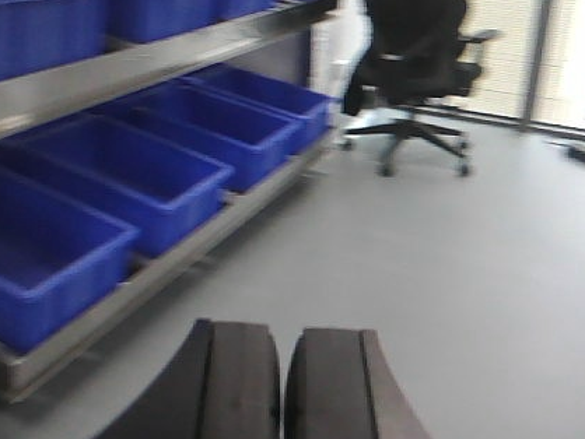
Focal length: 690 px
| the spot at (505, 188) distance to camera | 9.4 feet |
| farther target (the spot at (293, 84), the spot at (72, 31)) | The spot at (293, 84) |
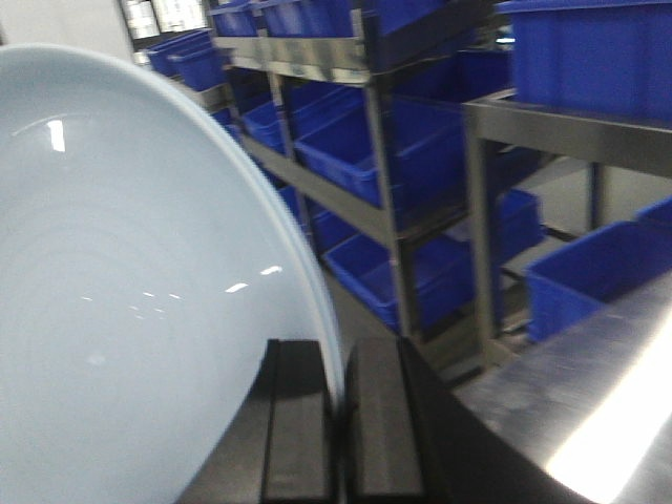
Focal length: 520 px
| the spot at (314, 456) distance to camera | 0.3 feet |
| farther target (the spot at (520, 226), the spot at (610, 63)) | The spot at (520, 226) |
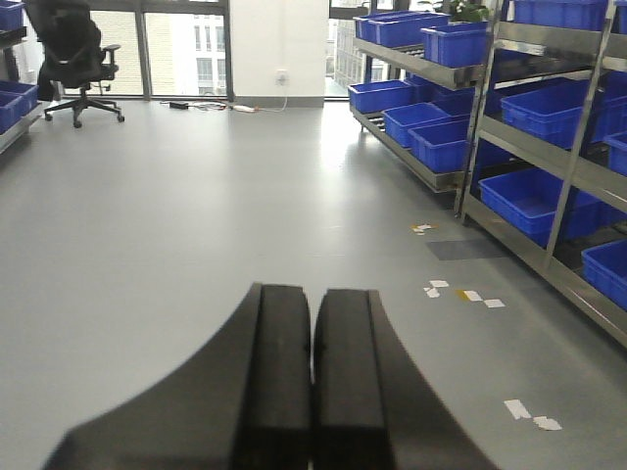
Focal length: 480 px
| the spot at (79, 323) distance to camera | 5.3 feet |
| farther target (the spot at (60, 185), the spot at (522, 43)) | The spot at (60, 185) |
